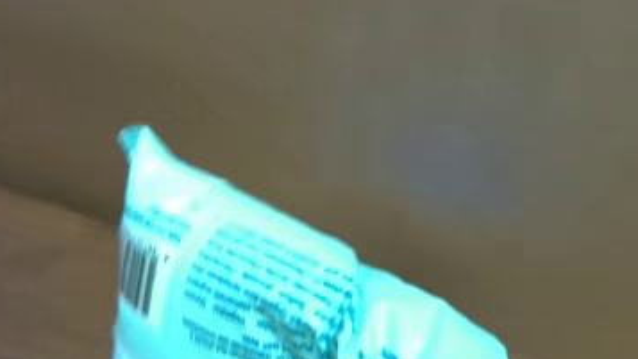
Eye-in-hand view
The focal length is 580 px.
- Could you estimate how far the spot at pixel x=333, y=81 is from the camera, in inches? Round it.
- ~18in
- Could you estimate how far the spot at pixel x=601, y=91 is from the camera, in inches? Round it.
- ~15in
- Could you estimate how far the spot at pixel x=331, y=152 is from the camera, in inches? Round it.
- ~19in
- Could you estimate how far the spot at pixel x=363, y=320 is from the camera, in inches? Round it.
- ~4in
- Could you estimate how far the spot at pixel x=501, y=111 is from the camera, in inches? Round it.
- ~16in
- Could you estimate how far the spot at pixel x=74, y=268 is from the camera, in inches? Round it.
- ~23in
